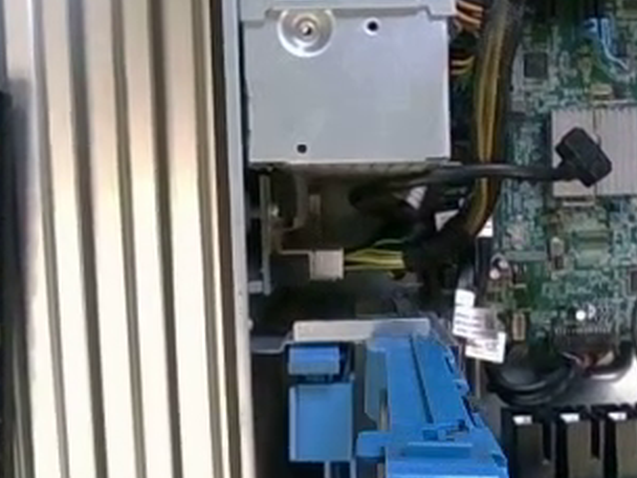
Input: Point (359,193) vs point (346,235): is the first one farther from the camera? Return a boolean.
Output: false
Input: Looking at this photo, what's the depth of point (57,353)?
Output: about 0.436 m
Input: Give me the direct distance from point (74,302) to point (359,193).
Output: about 0.177 m
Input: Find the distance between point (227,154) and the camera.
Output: about 0.255 m
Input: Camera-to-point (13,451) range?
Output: about 0.431 m
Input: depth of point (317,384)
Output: about 0.271 m
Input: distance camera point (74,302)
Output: about 0.435 m
